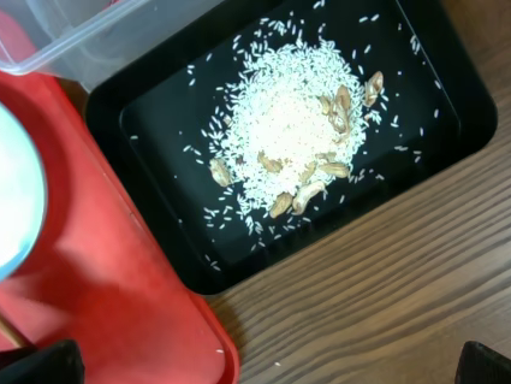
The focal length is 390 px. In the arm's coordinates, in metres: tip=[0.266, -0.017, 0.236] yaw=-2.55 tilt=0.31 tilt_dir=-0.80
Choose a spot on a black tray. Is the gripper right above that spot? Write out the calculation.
Black tray: pixel (148, 112)
Spot straight below the gripper: (286, 222)
Offset right in the picture ~ -0.120 m
Offset up in the picture ~ 0.093 m
Picture right, in the arm's axes = (cos(yaw), sin(yaw)) = (cos(-2.55), sin(-2.55)) = (-0.830, -0.558)
Picture up, in the arm's axes = (-sin(yaw), cos(yaw)) = (0.558, -0.830)
Move = offset right * picture right + offset up * picture up = -0.120 * (-0.830, -0.558) + 0.093 * (0.558, -0.830) = (0.151, -0.010) m
New position = tip + move = (0.266, -0.017) + (0.151, -0.010) = (0.417, -0.027) m
Length of the move = sqrt(0.151**2 + (-0.010)**2) = 0.151 m
Lined up (within 0.02 m)? 0.151 >= 0.02, so no
